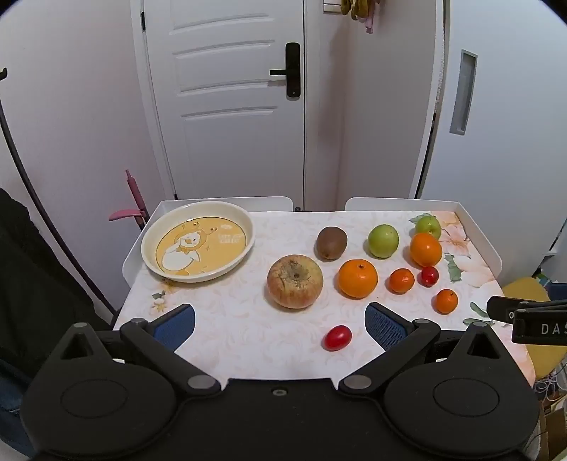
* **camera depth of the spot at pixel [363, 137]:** 0.905 meters
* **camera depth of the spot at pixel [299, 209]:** 1.562 meters
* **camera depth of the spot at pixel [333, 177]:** 1.418 meters
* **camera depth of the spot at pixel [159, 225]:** 0.458 meters
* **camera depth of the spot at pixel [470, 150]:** 0.482 meters
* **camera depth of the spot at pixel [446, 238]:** 0.461 meters
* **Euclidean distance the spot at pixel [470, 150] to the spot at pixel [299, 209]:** 1.133 meters
